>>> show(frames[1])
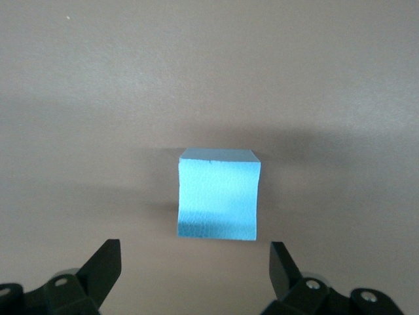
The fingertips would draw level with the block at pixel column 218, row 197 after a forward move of 34 mm.
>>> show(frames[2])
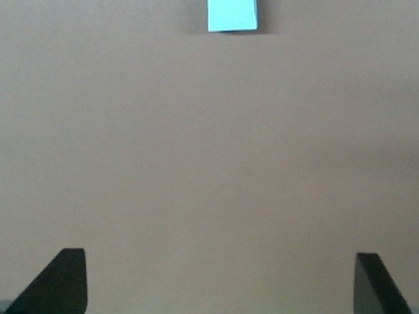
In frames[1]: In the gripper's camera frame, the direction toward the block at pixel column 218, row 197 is up.
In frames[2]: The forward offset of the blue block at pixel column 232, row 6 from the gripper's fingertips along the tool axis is 413 mm.
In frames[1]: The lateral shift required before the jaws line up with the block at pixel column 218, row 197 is 15 mm to the right.
